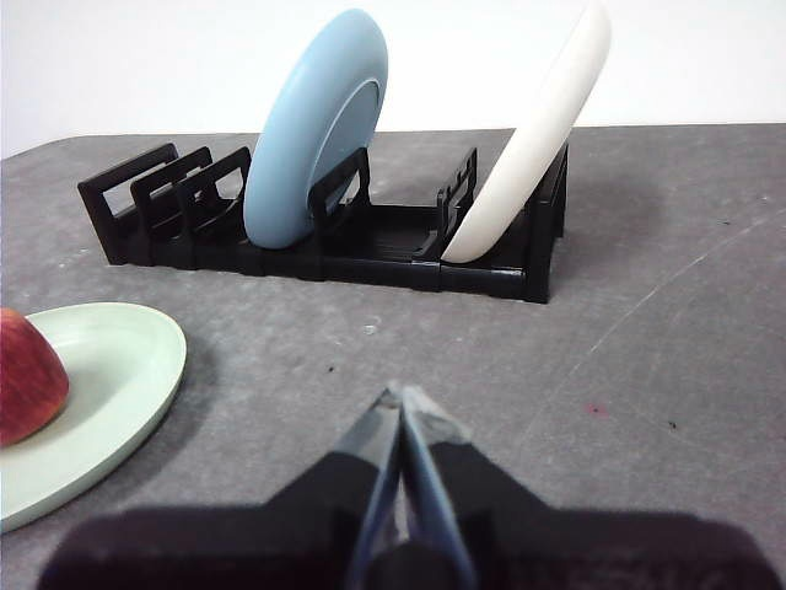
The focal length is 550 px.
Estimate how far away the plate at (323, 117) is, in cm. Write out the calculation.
True size ≈ 18.4 cm
Edges: (255, 244), (375, 24)
Apparent size = √((375 − 255)² + (244 − 24)²) = 251 px
Depth = focal length × true size / apparent size = 550 × 18.4 / 251 = 40.3 cm
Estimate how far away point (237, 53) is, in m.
0.830
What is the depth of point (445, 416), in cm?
30.8
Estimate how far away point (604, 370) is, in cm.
32.5
